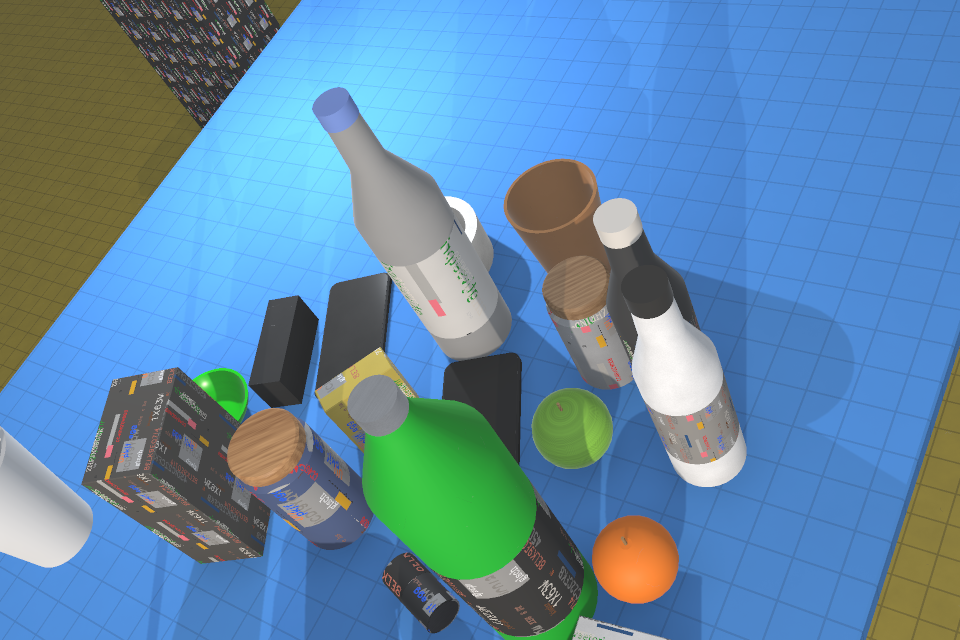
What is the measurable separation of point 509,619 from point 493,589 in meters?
0.056

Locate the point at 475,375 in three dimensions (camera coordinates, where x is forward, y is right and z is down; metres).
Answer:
(0.907, -0.004, 0.051)

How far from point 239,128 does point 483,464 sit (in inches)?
33.35

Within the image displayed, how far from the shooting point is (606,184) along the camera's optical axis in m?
0.997

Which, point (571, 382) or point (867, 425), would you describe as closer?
point (867, 425)

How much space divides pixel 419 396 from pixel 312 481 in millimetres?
172

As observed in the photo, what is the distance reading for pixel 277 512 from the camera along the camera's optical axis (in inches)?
31.66

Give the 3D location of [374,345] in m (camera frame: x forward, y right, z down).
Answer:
(0.973, -0.104, 0.025)

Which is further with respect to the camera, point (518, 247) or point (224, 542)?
point (518, 247)

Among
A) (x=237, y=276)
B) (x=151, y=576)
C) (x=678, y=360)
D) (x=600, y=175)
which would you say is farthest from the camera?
(x=237, y=276)

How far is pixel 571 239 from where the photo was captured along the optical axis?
2.801 feet

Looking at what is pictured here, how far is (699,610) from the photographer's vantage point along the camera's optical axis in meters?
0.722

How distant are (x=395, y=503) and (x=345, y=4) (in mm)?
975

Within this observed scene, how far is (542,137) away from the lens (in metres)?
1.070

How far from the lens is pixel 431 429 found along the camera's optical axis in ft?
1.820

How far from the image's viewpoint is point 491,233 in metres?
1.015

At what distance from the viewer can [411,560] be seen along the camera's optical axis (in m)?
0.799
